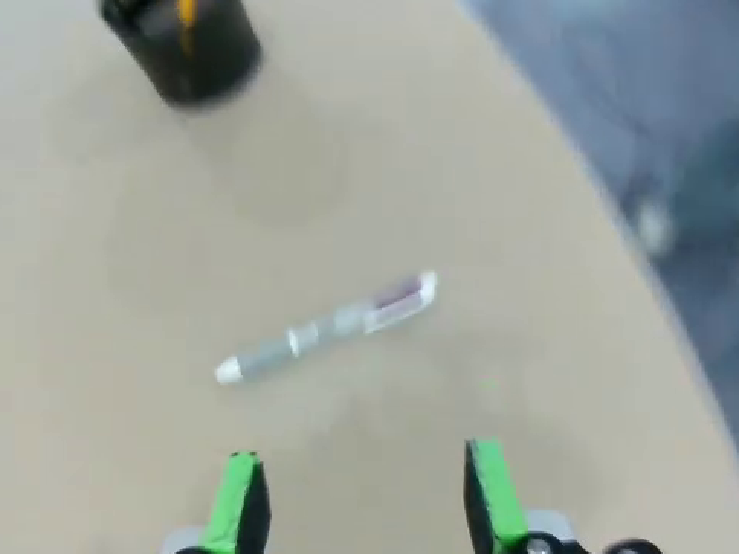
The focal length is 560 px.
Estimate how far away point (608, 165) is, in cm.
121.9
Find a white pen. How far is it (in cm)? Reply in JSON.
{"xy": [365, 316], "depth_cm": 33.2}
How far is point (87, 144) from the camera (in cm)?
35.0
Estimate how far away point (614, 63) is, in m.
1.232
